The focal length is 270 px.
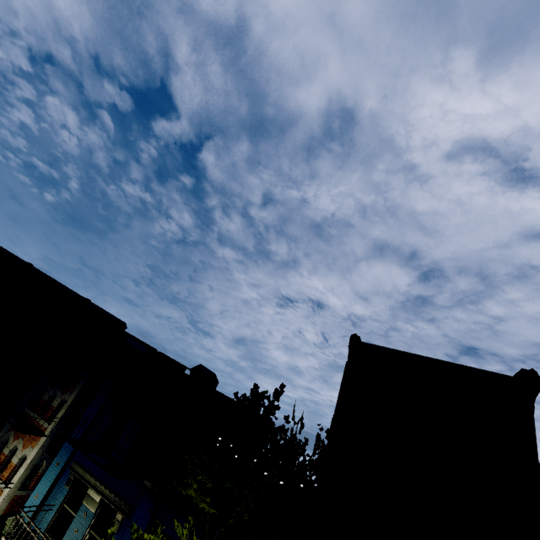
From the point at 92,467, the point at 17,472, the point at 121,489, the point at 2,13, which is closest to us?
the point at 121,489

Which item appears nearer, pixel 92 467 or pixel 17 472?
pixel 92 467

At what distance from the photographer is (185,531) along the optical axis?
6.59 metres

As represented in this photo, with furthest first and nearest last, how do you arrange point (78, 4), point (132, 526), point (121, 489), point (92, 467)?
point (78, 4) → point (92, 467) → point (121, 489) → point (132, 526)

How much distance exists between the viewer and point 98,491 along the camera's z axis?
10.2 metres

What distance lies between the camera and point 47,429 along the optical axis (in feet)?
41.9

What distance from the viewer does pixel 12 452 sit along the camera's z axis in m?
13.0

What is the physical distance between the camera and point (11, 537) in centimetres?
929

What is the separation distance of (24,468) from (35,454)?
23.2 inches

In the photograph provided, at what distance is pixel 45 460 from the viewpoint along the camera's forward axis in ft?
41.6

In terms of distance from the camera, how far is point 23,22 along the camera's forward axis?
75.4 metres

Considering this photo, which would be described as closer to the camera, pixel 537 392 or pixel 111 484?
pixel 537 392

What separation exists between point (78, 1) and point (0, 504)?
120 metres

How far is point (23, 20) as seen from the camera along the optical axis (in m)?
75.2

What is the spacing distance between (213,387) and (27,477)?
9.76 metres

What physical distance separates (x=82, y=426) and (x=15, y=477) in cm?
432

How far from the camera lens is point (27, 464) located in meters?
12.0

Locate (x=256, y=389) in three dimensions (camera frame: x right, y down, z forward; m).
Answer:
(-0.28, 2.59, 5.85)

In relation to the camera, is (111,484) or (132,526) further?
(111,484)

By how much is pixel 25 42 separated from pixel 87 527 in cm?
11980

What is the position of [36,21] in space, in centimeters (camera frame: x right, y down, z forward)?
(-6637, -7069, 7681)

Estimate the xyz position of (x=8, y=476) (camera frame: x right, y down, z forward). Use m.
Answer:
(-11.81, 9.33, 12.21)

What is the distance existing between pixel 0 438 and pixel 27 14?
114080 millimetres
